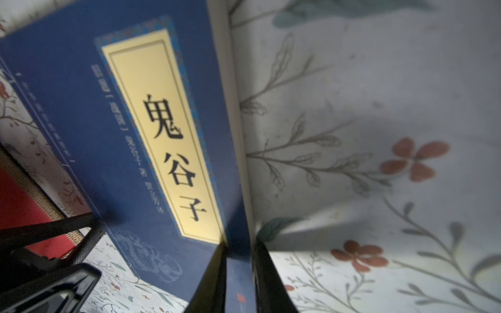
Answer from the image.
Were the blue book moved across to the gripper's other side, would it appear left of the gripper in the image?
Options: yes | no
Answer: no
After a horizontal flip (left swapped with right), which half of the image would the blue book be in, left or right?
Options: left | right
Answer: right
